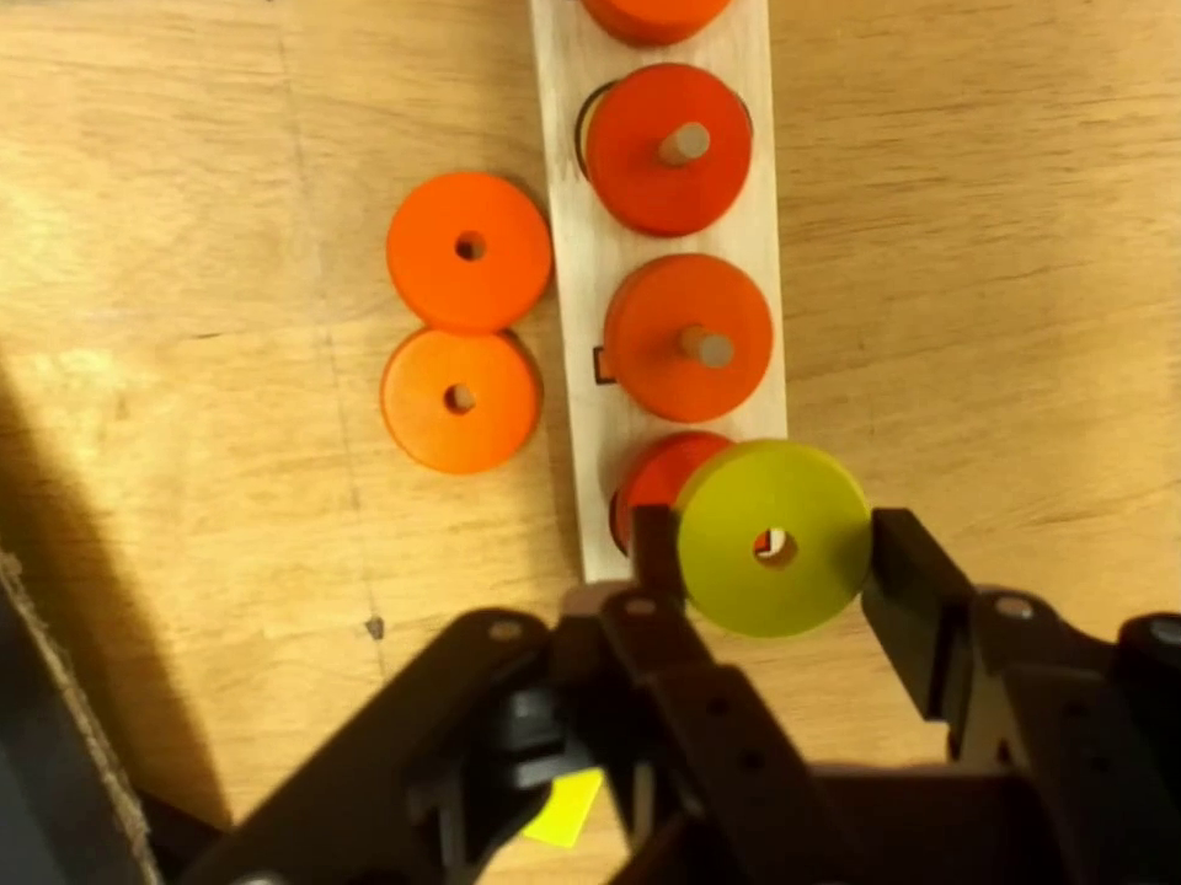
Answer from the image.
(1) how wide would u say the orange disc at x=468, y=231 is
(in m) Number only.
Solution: 0.036
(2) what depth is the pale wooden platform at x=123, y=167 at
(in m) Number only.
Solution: 0.204
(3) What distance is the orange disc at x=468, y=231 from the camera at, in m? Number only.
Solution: 0.204
